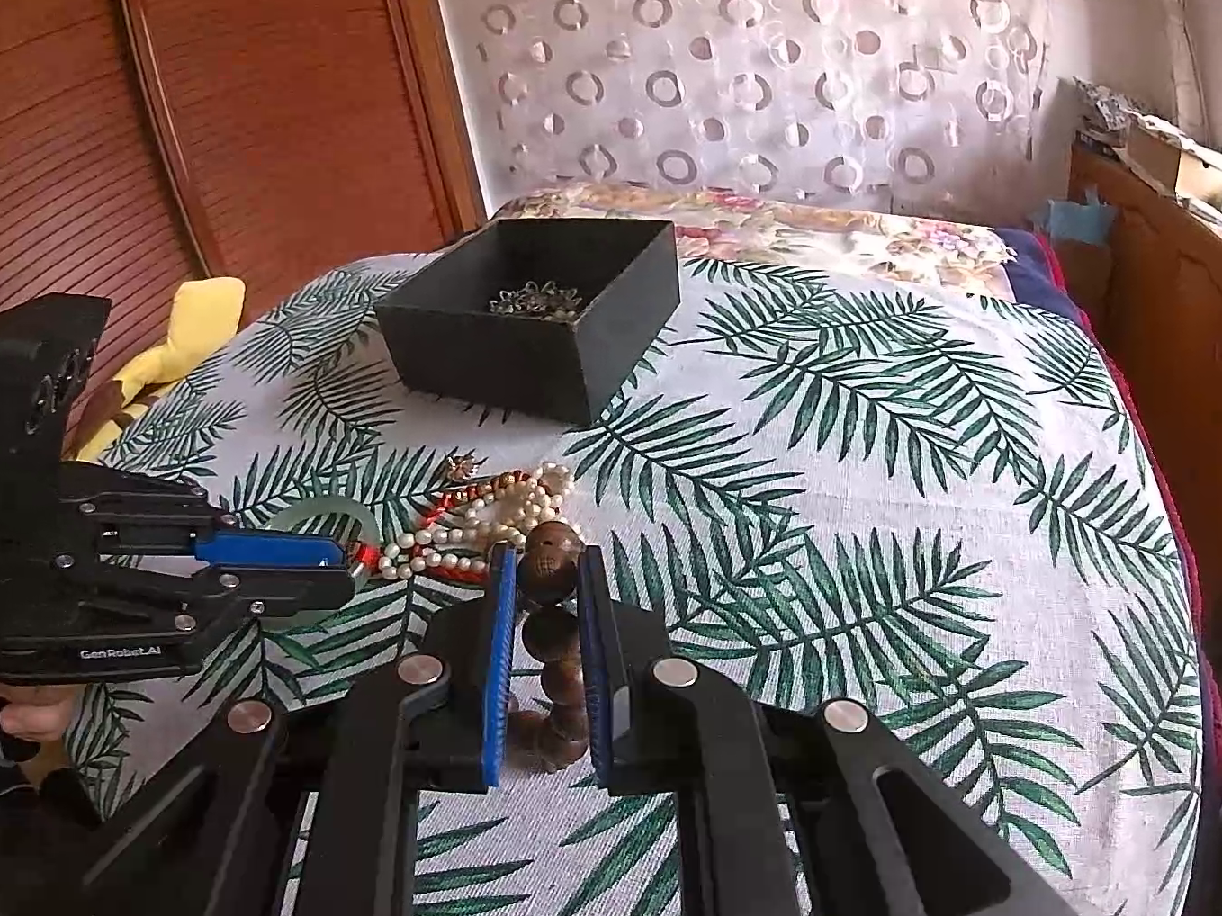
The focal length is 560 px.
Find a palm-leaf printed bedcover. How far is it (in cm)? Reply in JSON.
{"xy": [891, 496], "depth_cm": 19.0}
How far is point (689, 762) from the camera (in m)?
0.064
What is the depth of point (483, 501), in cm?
23.3
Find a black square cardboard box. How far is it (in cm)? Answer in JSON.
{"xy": [561, 370], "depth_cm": 24.4}
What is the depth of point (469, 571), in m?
0.204
